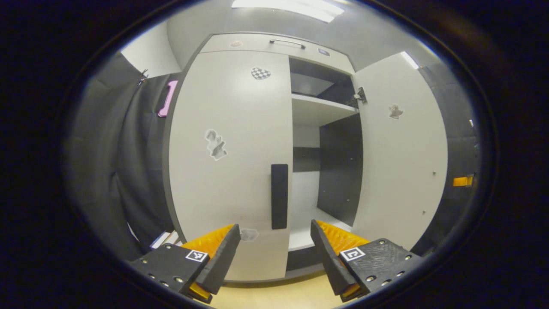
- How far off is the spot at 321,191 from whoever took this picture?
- 59.7 centimeters
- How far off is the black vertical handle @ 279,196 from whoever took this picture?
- 23.7 centimeters
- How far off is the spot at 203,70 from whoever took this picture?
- 24.7 centimeters
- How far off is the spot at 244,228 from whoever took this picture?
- 26.0 centimeters
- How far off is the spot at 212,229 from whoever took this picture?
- 24.5 centimeters
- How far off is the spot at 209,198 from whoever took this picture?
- 24.7 centimeters
